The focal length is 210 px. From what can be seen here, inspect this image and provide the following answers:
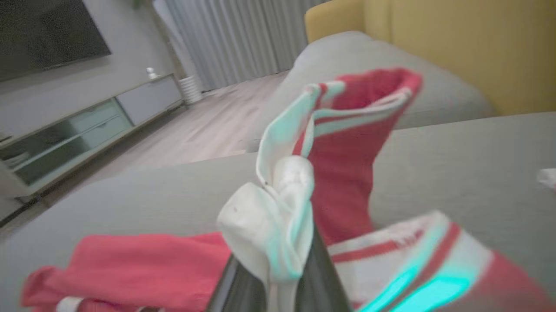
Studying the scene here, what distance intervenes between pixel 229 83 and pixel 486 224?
13.078 feet

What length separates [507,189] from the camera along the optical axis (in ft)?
0.558

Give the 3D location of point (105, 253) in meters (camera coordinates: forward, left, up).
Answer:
(0.214, 0.177, -0.082)

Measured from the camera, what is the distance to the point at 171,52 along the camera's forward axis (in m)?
2.902

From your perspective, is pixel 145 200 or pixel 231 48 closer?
pixel 145 200

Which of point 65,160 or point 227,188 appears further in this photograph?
point 65,160

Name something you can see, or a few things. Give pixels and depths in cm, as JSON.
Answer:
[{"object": "low cabinet", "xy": [87, 125], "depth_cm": 174.2}]

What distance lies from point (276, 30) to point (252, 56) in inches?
20.42

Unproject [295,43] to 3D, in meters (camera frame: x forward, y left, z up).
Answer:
(3.117, -0.245, 1.918)

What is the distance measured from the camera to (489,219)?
154 millimetres

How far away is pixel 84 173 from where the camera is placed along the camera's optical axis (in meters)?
1.876

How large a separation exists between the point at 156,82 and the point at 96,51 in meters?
0.595

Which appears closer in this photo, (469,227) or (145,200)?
(469,227)

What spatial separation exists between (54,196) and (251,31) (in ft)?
10.101

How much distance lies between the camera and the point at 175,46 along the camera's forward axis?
313.4 centimetres

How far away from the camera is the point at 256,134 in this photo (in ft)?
1.816

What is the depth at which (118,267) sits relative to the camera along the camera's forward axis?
0.201 meters

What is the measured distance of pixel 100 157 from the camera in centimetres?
216.7
